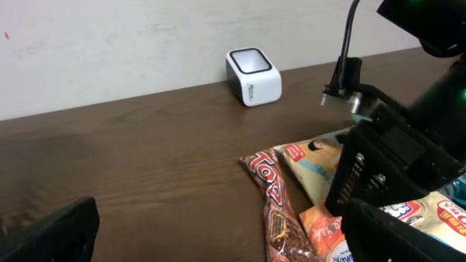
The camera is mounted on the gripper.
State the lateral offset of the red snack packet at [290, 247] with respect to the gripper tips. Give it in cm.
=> It comes to 7 cm right.
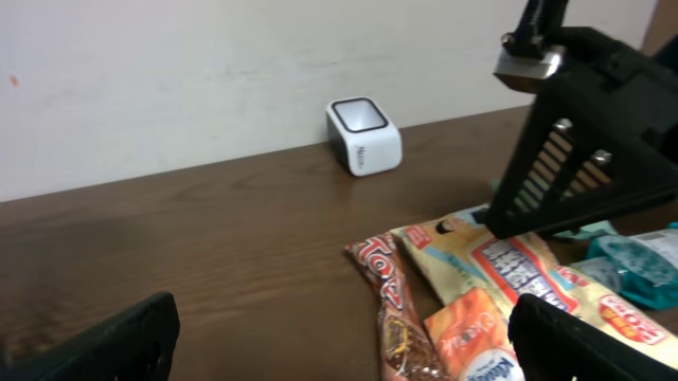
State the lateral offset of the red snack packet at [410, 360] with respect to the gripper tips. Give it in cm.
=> It comes to 5 cm right.
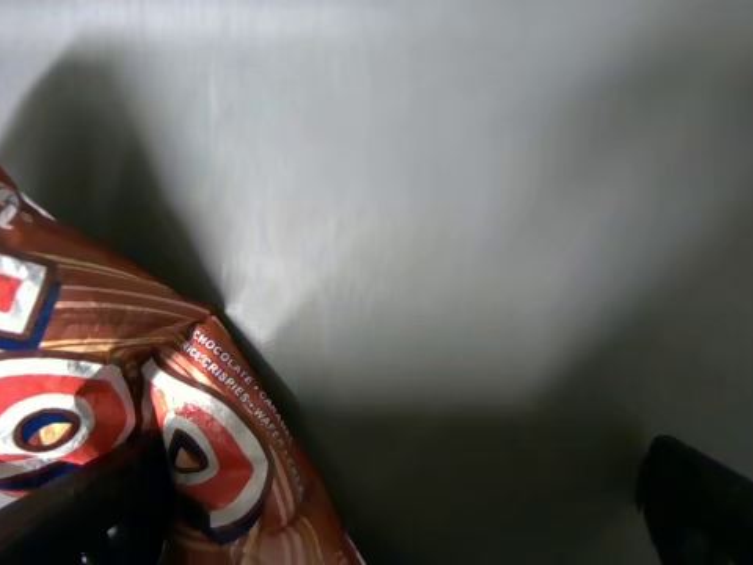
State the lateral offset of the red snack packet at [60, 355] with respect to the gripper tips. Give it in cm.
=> It comes to 5 cm left.
